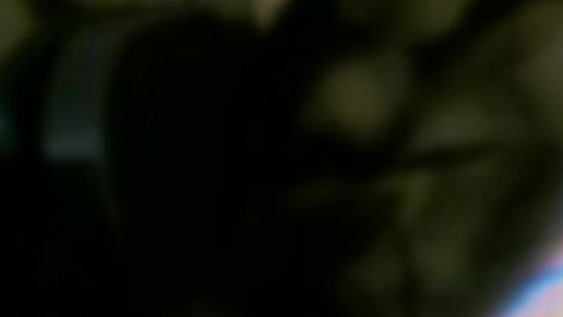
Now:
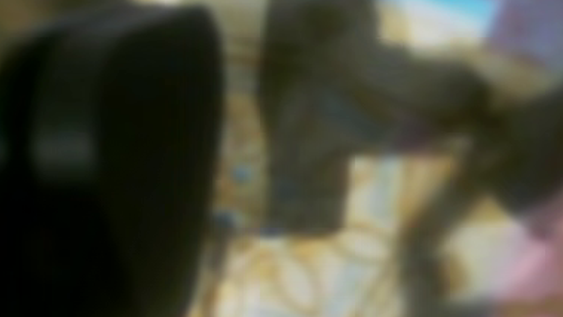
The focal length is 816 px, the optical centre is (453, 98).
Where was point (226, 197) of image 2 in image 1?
hidden
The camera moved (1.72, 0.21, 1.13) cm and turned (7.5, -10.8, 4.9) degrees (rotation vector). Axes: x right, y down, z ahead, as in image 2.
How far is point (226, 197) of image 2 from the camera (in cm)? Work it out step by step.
Same point in image 1: hidden, so can't triangulate
Estimated depth: about 14.5 cm
